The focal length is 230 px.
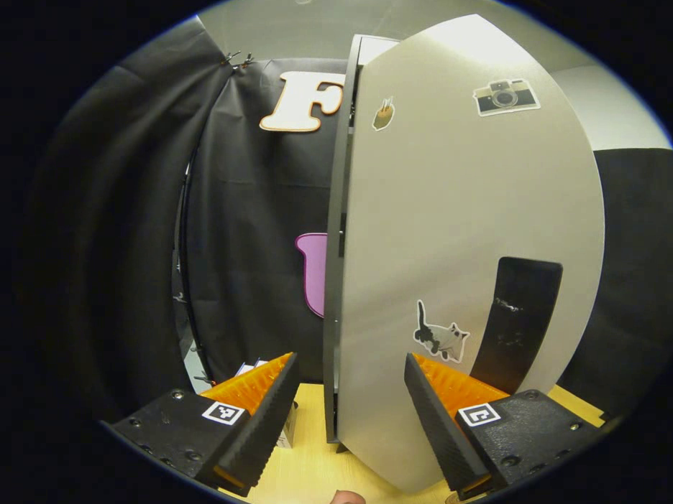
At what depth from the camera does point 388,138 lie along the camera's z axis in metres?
0.197

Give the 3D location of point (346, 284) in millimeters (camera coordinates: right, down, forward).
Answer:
(11, 43, 263)

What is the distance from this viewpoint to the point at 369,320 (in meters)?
0.223

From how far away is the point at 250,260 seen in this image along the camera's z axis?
24.53 inches

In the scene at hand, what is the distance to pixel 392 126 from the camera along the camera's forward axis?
7.52 inches

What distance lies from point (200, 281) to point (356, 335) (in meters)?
0.531

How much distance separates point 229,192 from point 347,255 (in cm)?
50.2

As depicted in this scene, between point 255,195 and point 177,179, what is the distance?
0.784ft

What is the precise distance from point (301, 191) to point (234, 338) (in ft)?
1.773

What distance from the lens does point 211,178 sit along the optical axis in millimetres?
563

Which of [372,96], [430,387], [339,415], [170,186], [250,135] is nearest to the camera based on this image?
[430,387]

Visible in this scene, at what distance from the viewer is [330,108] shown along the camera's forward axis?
1.861ft

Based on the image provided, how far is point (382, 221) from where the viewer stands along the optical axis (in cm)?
20.7

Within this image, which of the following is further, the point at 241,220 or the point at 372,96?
the point at 241,220

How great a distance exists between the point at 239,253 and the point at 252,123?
0.452 meters

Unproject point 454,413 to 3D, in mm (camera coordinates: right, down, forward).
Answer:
(48, 77, 64)

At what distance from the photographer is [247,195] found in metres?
0.599

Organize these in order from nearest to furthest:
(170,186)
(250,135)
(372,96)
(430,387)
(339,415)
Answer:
(430,387), (372,96), (339,415), (170,186), (250,135)

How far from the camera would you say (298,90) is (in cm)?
55.5

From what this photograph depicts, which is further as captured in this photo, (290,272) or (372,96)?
(290,272)

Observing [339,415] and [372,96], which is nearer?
[372,96]

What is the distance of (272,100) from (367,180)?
619mm

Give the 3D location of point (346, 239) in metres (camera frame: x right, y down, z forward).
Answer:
(0.011, -0.017, 0.265)
